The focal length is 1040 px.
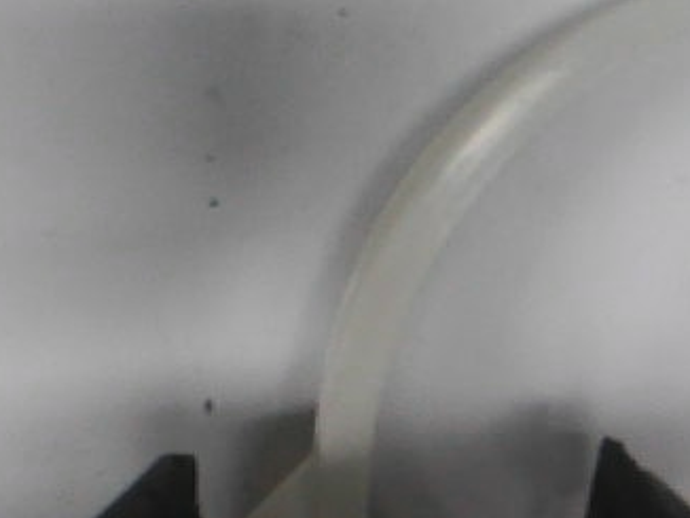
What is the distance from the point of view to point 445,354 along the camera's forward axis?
132 millimetres

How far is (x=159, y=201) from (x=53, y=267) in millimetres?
15

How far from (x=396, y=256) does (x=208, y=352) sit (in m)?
0.03

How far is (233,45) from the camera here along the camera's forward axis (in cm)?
12.7

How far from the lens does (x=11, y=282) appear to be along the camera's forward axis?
129 millimetres

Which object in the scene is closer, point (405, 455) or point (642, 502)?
point (642, 502)

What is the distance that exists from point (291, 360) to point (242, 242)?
0.053ft

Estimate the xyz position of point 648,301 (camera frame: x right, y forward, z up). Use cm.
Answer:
(4.0, 13.3, -0.5)

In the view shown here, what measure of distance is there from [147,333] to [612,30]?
68 millimetres

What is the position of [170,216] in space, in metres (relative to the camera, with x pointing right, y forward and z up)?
(-0.021, 0.129, 0.005)

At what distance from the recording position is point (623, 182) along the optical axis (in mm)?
131

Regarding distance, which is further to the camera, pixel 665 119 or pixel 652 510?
pixel 665 119

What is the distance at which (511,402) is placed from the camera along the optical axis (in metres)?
0.13

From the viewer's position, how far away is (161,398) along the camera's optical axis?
13.1 cm

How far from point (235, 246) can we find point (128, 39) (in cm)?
2.7

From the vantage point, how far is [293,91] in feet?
0.42

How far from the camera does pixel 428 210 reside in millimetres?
125

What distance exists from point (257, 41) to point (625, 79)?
0.151 feet

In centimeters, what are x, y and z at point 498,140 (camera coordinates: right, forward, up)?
(1.9, 12.5, 1.4)

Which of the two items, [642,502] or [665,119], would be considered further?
[665,119]

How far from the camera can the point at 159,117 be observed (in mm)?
128
